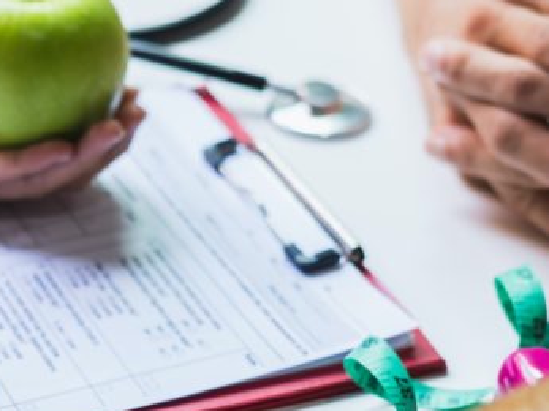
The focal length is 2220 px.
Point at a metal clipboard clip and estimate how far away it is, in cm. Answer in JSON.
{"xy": [295, 217], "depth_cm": 98.6}
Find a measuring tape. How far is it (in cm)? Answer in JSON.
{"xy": [415, 392], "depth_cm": 88.0}
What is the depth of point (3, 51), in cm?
95.3
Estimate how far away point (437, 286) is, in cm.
95.4
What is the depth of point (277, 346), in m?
0.909
